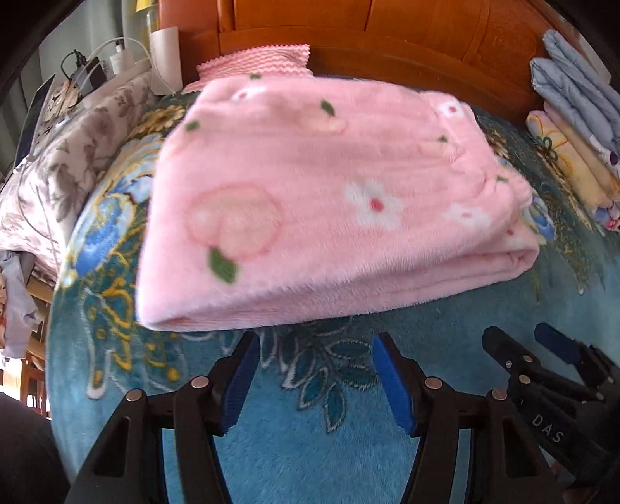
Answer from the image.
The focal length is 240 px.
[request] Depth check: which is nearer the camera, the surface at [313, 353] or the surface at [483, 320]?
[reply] the surface at [313, 353]
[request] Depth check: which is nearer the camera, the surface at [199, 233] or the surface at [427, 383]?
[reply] the surface at [427, 383]
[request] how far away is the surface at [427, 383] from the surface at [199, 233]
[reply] ~115 millimeters
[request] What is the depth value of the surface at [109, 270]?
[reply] ~147 millimeters
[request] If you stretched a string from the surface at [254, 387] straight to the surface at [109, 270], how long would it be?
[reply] ~155 millimeters
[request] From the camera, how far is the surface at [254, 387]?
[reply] ~131 millimeters
